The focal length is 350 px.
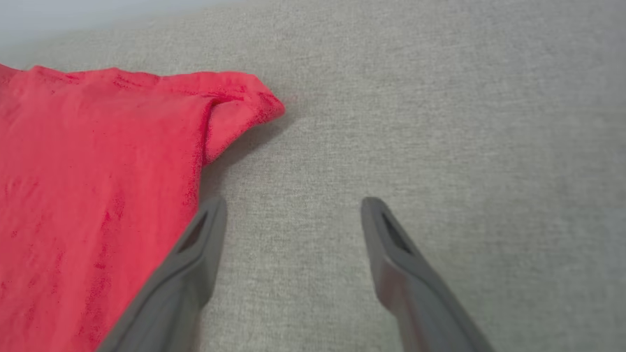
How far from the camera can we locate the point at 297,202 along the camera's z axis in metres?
0.178

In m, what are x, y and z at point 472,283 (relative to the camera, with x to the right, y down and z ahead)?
(0.068, 0.046, 0.148)

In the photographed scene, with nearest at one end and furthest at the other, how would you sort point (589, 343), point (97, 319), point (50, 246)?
point (589, 343), point (97, 319), point (50, 246)

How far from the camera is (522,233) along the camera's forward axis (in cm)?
15.4

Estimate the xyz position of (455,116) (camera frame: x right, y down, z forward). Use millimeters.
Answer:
(75, -32, 187)

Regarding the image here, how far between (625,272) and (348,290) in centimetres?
11.4

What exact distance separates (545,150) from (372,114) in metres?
0.086

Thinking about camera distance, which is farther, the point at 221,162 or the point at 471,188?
the point at 221,162

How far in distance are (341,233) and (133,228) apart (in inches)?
4.59

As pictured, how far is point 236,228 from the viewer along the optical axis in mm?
177

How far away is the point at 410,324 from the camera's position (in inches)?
2.85

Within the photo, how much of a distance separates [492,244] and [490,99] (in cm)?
8.1

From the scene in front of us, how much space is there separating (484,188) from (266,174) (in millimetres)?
110

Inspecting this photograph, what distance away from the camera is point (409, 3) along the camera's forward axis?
9.45 inches

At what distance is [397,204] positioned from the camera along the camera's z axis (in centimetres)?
16.9

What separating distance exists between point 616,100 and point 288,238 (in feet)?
0.593

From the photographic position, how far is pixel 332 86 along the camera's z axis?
0.212 metres

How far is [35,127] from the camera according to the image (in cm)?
24.6

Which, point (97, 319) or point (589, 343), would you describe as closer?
point (589, 343)

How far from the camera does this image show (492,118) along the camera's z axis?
0.602 feet

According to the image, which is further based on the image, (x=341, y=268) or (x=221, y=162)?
(x=221, y=162)

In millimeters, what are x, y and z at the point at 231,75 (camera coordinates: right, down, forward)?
(-52, -64, 214)

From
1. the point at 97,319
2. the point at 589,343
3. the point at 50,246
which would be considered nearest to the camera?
the point at 589,343
